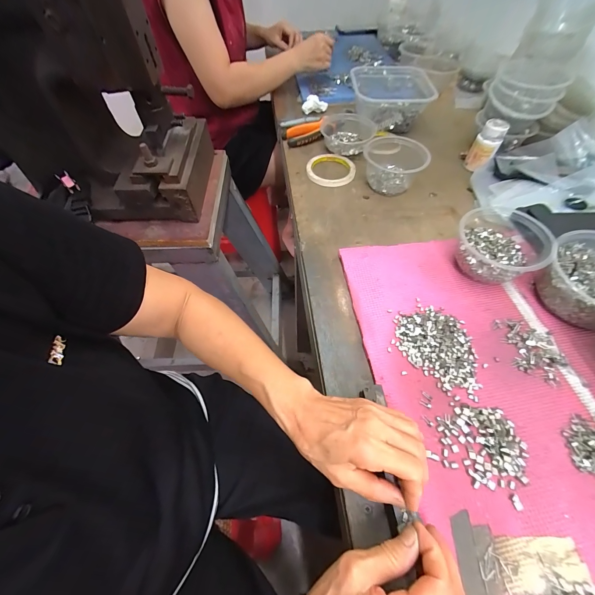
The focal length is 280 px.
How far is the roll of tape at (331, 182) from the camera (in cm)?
56.4
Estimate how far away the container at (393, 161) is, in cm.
53.0
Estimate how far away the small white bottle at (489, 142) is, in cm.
54.0
